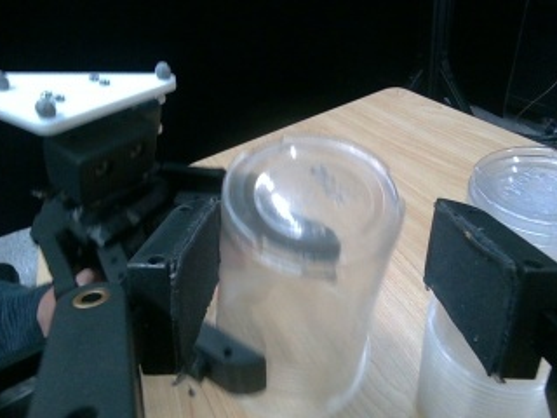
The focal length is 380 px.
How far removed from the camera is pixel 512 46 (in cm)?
131.4

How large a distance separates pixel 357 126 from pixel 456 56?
1113 millimetres

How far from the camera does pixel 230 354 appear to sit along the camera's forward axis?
0.126m

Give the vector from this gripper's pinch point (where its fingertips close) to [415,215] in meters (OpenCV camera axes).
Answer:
(0.135, 0.000, 0.289)

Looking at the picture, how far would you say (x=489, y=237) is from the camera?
7.8 cm

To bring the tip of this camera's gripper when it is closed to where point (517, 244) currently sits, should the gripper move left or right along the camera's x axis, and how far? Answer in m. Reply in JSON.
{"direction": "right", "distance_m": 0.037}

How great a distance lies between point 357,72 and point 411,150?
0.960 metres

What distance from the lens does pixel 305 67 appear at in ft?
4.101

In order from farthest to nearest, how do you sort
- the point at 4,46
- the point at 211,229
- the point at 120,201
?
1. the point at 4,46
2. the point at 120,201
3. the point at 211,229

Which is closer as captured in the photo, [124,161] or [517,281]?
[517,281]

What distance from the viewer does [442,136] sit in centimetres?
51.1

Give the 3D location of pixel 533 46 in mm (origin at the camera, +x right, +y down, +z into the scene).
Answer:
(935, -597, 1354)

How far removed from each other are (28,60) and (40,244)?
929 millimetres

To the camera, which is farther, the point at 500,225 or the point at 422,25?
the point at 422,25

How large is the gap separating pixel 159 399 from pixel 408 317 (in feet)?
0.680

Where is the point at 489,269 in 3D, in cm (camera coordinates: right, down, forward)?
(4.3, 1.2, 7.5)

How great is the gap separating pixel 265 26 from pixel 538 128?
1.173 metres

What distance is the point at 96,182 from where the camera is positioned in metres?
0.173

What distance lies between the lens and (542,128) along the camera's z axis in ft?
4.881

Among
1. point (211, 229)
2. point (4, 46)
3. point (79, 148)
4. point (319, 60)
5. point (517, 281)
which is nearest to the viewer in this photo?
point (517, 281)

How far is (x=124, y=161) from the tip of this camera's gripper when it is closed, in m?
0.113

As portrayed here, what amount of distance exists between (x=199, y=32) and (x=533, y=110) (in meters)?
1.303

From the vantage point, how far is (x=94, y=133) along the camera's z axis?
0.173m

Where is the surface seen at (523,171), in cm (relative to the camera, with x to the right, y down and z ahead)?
(9.4, -1.4, 14.3)

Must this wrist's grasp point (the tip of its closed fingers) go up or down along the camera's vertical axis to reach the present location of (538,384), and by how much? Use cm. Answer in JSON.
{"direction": "down", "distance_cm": 7.1}

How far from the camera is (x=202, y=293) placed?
0.286ft

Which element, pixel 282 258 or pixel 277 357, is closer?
pixel 282 258
